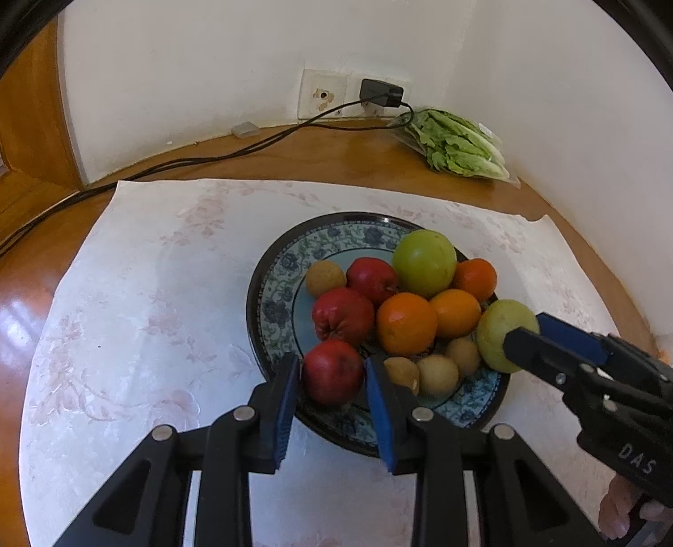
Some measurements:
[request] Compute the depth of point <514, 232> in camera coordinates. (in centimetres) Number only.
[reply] 29.8
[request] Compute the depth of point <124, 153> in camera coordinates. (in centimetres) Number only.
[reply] 24.7
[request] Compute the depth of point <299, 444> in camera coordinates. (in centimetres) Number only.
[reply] 11.5
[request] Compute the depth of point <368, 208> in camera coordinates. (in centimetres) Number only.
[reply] 26.2
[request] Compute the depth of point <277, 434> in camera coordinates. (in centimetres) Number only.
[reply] 7.0
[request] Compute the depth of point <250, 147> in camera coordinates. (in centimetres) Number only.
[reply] 30.5
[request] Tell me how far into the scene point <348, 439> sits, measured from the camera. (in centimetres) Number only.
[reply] 10.7
